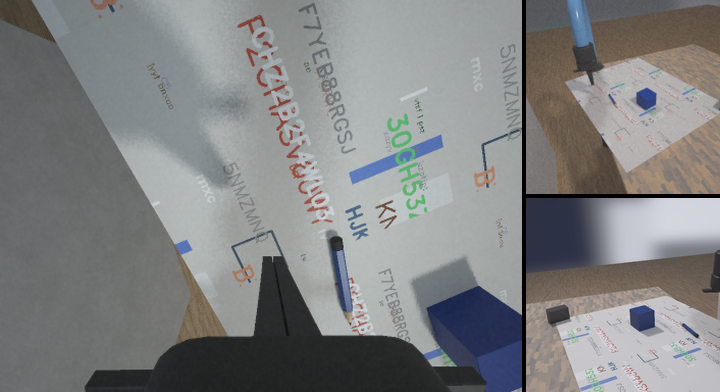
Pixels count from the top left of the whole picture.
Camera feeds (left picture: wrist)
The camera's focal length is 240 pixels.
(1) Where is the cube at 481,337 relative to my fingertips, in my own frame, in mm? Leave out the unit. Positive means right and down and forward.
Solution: 171, 83, 28
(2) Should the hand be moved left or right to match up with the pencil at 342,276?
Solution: right
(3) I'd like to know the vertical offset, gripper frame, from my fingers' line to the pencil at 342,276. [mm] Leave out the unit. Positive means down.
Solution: 43
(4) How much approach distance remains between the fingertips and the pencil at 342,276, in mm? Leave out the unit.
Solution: 53
